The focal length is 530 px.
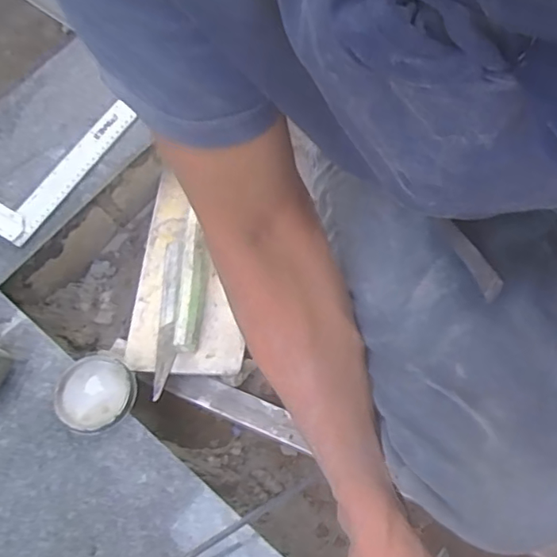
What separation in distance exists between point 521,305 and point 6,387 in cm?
57.6

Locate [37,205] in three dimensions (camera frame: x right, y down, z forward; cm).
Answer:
(-30.9, -8.9, 76.4)

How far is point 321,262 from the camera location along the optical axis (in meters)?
0.366

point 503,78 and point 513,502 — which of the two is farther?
point 513,502

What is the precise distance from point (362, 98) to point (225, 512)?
1.538 ft

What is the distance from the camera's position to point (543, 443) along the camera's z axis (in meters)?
0.298

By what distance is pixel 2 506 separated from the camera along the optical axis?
0.597 m

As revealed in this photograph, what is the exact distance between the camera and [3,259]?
740mm

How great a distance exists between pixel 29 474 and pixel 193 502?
191 millimetres

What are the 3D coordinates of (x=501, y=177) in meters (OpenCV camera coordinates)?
(0.094, -0.042, 0.221)

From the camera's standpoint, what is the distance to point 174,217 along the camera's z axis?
0.828 meters

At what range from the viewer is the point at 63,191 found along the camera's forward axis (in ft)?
2.521

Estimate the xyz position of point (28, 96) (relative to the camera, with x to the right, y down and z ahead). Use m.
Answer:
(-0.352, -0.254, 0.867)

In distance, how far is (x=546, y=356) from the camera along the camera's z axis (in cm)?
32.8

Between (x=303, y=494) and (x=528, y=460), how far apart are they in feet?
1.337

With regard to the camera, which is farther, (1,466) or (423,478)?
(1,466)

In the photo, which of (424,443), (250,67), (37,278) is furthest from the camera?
(37,278)

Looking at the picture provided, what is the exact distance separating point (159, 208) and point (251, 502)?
44.6 cm

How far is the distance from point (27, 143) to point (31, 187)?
0.082 metres

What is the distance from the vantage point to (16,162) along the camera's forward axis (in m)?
0.818

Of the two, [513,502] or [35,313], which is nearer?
[513,502]

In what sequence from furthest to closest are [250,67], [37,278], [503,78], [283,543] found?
[37,278] → [283,543] → [250,67] → [503,78]

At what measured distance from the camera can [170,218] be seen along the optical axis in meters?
0.824
